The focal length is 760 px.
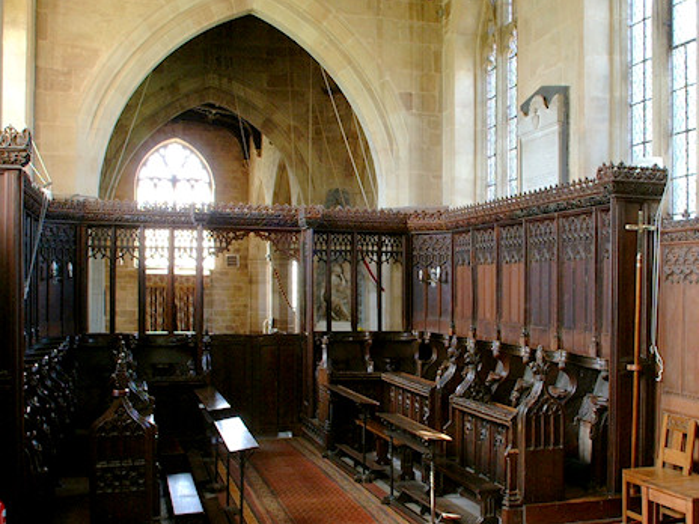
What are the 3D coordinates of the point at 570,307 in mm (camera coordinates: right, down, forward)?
(1883, 389, 6670)

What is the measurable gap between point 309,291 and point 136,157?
1265cm

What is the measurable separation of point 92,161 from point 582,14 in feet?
20.8

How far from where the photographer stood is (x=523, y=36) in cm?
916

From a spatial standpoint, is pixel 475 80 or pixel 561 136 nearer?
pixel 561 136

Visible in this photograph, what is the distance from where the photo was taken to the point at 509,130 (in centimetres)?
1030

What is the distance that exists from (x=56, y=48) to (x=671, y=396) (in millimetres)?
8249

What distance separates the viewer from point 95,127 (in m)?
10.0

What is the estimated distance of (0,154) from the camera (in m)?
4.71

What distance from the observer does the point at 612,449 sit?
5892 mm

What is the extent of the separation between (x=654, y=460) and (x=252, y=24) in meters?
11.2

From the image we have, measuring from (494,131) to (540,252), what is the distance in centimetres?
399

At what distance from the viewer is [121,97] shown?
10.1m

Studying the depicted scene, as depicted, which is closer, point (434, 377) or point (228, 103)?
point (434, 377)

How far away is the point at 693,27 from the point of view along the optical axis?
7.20 meters

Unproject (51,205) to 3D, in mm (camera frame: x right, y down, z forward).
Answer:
(-3135, -595, 7895)

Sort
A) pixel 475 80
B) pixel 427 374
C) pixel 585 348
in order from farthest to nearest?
pixel 475 80 → pixel 427 374 → pixel 585 348

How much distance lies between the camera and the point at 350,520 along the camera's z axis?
5.87m

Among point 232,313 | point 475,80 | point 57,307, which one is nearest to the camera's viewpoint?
point 57,307

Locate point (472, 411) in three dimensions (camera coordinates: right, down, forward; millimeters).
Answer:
(1001, 1225, 6376)

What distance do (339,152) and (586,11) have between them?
7.84 m

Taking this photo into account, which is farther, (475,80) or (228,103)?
(228,103)

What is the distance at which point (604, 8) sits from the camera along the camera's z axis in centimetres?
803
